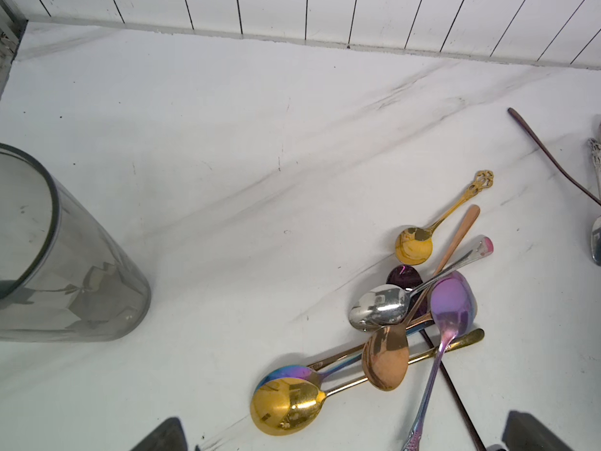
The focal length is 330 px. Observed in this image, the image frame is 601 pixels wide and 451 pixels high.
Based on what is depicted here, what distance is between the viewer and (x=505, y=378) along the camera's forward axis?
0.26 metres

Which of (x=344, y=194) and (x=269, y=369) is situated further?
(x=344, y=194)

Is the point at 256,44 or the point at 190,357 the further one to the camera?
the point at 256,44

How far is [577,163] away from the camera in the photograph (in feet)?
1.17

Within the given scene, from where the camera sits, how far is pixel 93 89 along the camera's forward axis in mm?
353

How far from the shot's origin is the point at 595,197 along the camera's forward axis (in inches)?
13.29

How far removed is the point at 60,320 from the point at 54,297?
2.2 cm

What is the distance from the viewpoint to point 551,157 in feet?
1.16

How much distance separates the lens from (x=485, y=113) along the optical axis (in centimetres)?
37.6

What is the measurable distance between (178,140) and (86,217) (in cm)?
17.2

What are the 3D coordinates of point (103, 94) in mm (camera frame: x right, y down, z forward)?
(-188, -118, 352)

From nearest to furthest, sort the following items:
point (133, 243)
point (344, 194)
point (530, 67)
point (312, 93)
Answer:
point (133, 243)
point (344, 194)
point (312, 93)
point (530, 67)

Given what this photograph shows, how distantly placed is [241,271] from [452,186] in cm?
23.0

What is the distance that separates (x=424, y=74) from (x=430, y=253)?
0.23 metres

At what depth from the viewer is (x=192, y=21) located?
0.39m

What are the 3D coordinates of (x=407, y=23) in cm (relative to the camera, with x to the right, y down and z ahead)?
(13.0, -22.6, 39.0)

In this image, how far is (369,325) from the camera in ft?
0.87

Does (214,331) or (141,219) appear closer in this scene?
(214,331)

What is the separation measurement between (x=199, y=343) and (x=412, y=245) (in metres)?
0.19

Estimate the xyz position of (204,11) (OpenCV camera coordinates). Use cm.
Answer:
(-10.0, -21.6, 38.2)

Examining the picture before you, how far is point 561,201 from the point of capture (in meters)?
0.34

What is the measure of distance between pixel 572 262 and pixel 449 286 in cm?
15.5

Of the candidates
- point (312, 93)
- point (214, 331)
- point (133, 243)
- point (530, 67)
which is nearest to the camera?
point (214, 331)
